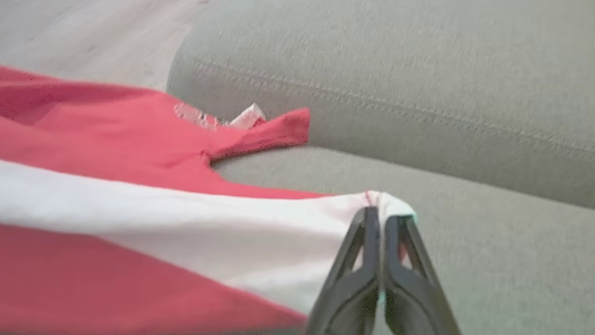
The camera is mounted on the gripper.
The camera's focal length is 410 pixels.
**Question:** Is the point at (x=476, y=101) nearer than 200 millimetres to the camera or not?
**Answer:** No.

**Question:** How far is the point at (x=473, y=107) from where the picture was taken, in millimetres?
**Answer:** The depth is 358 millimetres.

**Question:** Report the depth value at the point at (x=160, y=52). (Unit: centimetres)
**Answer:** Estimated at 108.3 centimetres.

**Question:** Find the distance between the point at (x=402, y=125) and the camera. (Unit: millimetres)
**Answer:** The camera is 374 millimetres from the point at (x=402, y=125).

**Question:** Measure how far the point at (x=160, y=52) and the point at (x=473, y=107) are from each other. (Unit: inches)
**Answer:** Around 35.6 inches.

